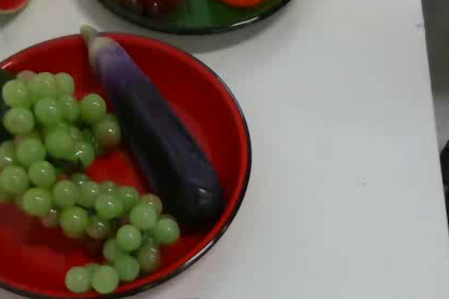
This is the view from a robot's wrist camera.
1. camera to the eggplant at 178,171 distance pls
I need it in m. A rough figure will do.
approximately 0.49 meters
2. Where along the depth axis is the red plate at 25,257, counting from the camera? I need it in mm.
approximately 491 millimeters
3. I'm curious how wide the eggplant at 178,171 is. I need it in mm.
approximately 43 millimeters
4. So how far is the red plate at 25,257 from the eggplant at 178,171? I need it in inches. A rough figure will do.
approximately 5 inches
